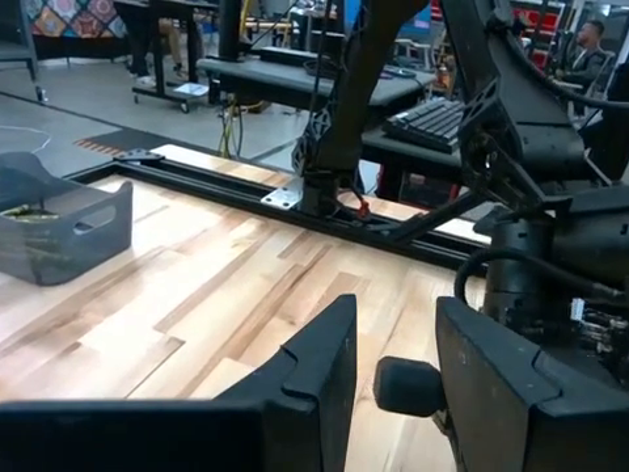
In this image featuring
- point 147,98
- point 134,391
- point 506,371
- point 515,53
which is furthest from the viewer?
point 147,98

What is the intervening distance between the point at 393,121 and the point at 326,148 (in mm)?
375

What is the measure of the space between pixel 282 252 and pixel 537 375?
53.3 cm

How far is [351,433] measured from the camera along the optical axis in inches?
13.67

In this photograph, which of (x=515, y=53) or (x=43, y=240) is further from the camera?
(x=43, y=240)

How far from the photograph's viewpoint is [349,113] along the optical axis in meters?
0.541

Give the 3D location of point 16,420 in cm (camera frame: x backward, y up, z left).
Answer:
(-3.7, -1.5, 2.4)

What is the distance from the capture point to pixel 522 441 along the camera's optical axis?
5.9 centimetres

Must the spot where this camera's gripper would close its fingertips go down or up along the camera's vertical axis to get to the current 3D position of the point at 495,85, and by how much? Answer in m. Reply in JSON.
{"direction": "up", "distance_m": 0.126}

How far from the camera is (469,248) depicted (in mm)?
614

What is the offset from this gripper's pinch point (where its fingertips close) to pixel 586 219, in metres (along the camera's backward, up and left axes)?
(-0.114, 0.029, -0.130)

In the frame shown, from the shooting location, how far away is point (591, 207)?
21.9 centimetres

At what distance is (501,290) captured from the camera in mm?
259

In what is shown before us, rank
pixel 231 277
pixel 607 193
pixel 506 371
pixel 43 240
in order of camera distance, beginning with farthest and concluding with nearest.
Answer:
pixel 231 277 → pixel 43 240 → pixel 607 193 → pixel 506 371

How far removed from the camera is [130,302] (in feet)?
1.557

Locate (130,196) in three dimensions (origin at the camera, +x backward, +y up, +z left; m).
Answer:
(-0.547, 0.049, 0.224)

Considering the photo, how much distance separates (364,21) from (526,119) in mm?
247

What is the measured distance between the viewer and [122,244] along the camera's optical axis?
0.557 metres

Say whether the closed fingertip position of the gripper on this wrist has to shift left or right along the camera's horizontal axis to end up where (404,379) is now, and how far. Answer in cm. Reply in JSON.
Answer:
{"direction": "right", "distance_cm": 3.4}

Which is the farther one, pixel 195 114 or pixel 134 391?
pixel 195 114

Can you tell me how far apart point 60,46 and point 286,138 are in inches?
123.25

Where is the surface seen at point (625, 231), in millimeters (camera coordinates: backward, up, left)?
(-199, 2, -158)

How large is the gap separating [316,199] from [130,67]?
5332mm

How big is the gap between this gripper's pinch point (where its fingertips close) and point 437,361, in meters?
0.353

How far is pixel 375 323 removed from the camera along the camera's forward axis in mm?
474

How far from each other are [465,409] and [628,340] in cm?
59.3

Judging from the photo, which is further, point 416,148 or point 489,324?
point 416,148
